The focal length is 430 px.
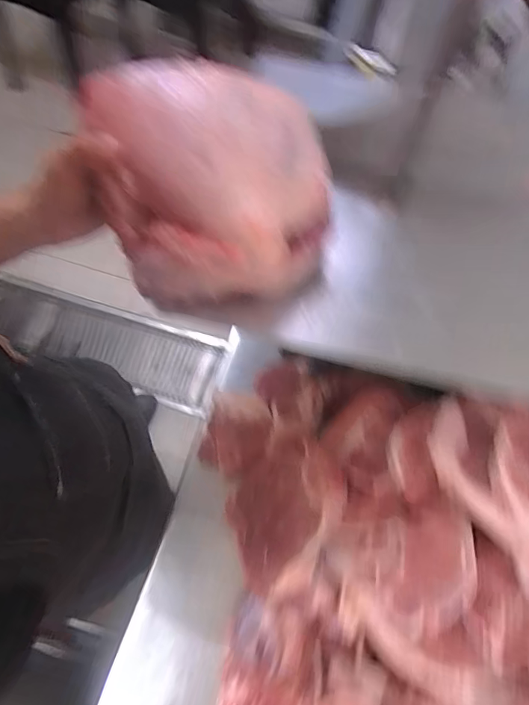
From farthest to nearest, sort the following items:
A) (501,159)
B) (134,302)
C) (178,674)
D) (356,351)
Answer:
(134,302), (178,674), (501,159), (356,351)

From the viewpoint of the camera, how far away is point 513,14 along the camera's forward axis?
50.1 cm

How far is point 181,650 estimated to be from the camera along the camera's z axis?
63.2cm

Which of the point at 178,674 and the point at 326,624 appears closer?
the point at 326,624

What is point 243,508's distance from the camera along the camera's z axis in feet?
2.057

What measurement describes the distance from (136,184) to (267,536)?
1.536ft

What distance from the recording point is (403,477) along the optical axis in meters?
0.550

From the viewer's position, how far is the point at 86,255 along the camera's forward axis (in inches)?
72.01

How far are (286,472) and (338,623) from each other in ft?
0.657

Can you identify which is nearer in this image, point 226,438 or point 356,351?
point 356,351

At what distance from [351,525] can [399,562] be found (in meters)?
0.117

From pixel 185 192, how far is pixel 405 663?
0.539 meters

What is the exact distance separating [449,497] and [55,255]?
1.850m

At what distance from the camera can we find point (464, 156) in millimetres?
463

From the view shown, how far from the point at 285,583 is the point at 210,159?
0.503m

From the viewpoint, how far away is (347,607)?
0.545 metres

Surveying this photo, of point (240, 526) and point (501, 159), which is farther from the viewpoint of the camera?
point (240, 526)

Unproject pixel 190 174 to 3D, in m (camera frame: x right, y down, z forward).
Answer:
(-0.057, -0.137, 0.331)

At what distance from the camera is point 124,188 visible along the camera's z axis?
1.172ft

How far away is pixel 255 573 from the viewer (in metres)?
0.574

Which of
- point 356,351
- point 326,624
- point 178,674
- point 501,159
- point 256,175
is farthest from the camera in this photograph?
point 178,674

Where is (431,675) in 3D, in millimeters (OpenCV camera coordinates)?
(179, 347, 462)

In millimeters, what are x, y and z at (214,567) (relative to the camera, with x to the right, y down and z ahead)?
(-76, 329, 659)
